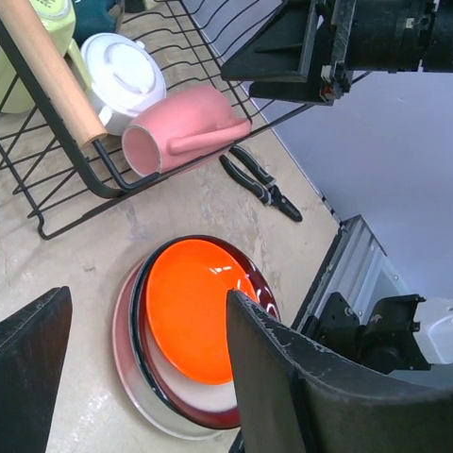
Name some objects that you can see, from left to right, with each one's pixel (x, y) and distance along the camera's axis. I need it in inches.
- white mug: [125, 80], 16.8 in
- orange plate: [188, 285], 17.1 in
- pink mug: [193, 123], 15.6 in
- white plate: [208, 398], 15.9 in
- dark red plate: [229, 419], 16.0 in
- black pliers: [264, 188], 24.6 in

